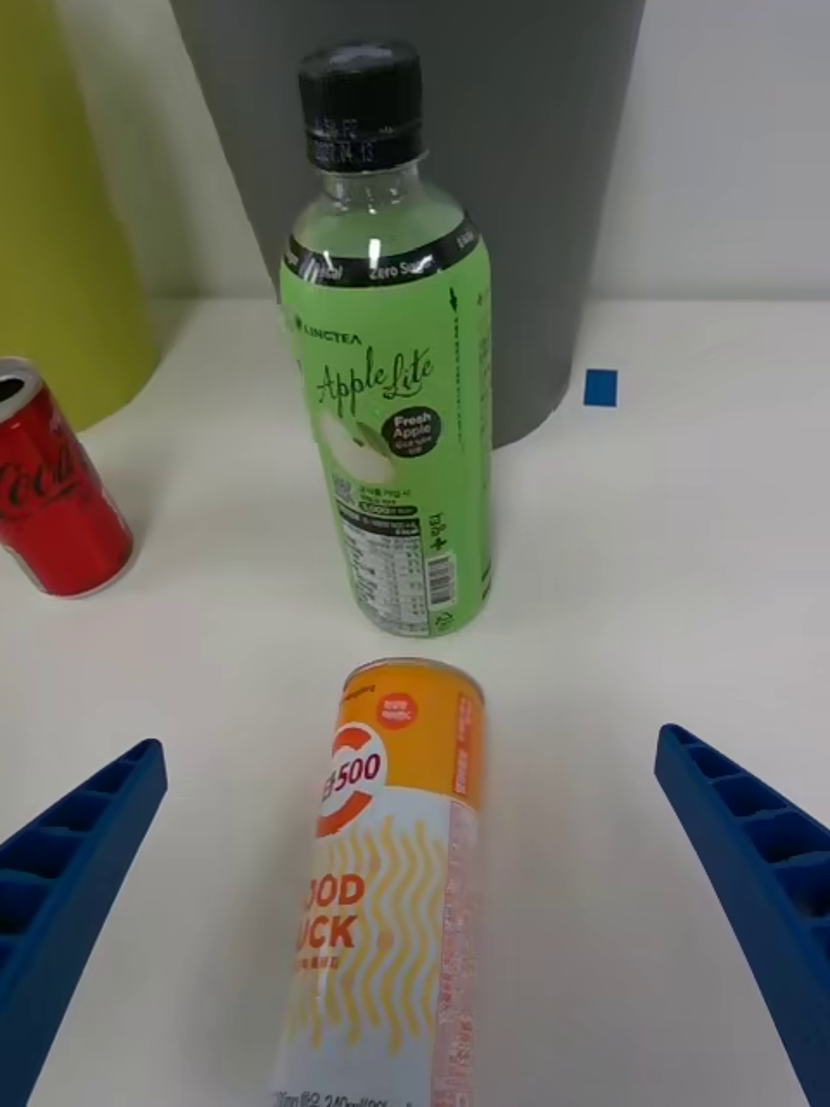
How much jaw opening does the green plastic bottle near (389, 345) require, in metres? About 0.060 m across.
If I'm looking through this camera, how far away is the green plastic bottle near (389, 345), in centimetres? It's about 18.5 cm away.
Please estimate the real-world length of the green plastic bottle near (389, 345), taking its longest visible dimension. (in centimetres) My estimate is 20.5 cm.
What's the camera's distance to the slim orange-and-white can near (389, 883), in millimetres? The depth is 184 mm.
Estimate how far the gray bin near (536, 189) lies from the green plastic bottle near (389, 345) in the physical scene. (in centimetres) Estimated: 13.4 cm.
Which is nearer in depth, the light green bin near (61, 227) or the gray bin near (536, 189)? The gray bin is the nearer one.
